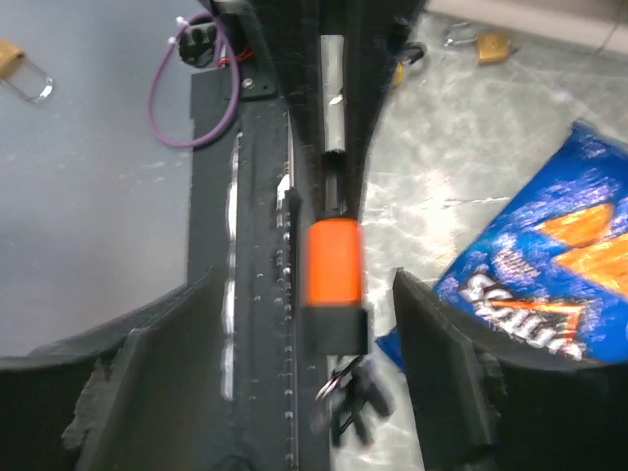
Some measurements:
Point 125,200 is how far from the camera? [inches] Just the number.
=> 18.6
Which is the more faraway one, point 79,12 or point 571,205?
=> point 79,12
What's the camera depth reading for point 459,79? [inches] Just the number.
=> 17.4
